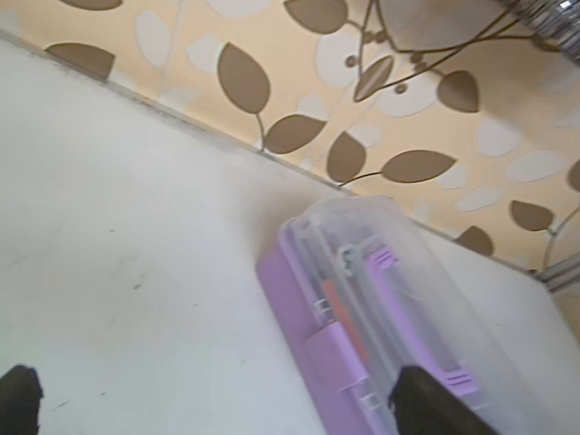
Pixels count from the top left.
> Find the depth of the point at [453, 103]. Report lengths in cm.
Somewhere near 59.3 centimeters.
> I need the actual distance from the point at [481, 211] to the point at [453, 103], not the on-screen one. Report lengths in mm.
Best guess: 252 millimeters.
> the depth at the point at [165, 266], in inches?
Roughly 15.2 inches from the viewpoint.
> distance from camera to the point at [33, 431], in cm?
The point at [33, 431] sits about 8.7 centimeters away.
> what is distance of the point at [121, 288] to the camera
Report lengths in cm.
It's about 34.4 centimeters away.
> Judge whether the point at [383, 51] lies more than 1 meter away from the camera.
no
